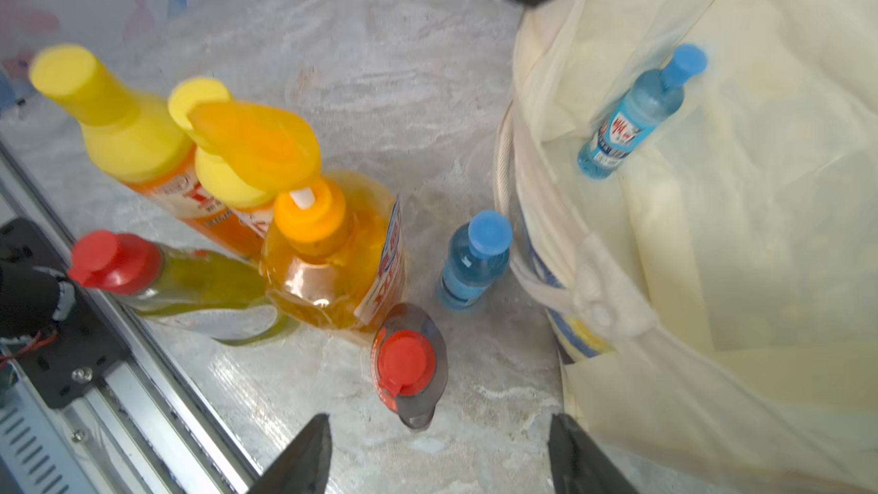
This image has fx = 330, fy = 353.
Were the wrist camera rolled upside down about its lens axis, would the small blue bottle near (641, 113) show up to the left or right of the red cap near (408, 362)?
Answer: left
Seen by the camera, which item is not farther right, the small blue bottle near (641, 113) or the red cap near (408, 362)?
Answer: the red cap
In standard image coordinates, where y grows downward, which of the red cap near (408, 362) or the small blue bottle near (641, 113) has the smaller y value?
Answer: the small blue bottle
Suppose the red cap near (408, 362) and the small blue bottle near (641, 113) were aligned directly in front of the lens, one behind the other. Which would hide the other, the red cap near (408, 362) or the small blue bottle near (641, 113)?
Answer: the red cap
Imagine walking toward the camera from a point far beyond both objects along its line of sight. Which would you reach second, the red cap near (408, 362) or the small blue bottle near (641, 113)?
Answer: the red cap
